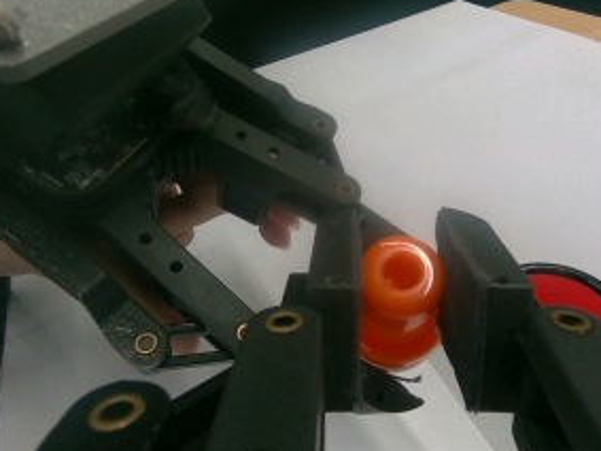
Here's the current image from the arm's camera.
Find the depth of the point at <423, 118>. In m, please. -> 0.348m
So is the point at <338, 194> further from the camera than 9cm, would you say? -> yes
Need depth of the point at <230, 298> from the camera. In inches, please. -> 4.5in
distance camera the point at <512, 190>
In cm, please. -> 26.4cm
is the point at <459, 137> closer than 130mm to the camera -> no
